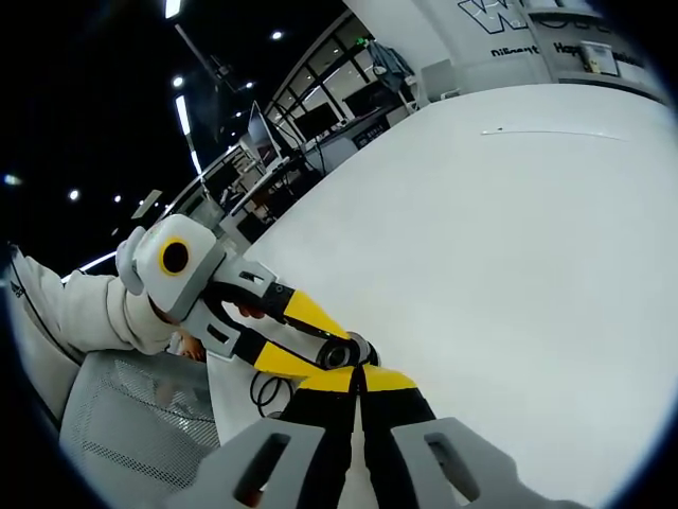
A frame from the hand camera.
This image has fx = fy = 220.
Q1. Is the surface at (528, 158) at less than 8 centimetres from the camera? Return JSON.
A1. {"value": false}

Q2. Along the viewing direction, how far away is the surface at (357, 125)? I need it in cm. Roughly is fine. Return JSON.
A2. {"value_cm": 183}

Q3. I want to know how far the surface at (453, 296) is from the camera. I need it in cm. Roughly is fine. Return JSON.
A3. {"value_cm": 14}

Q4. Which is the far one, the surface at (210, 164) or the surface at (291, 87)? Return JSON.
A4. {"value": "surface at (210, 164)"}

Q5. Which is closer: the surface at (415, 268), the surface at (287, 194)? Return JSON.
A5. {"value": "surface at (415, 268)"}

Q6. how far away is the surface at (528, 158) from the surface at (415, 268)
I need it in cm. Roughly is fine. Return JSON.
A6. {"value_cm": 21}

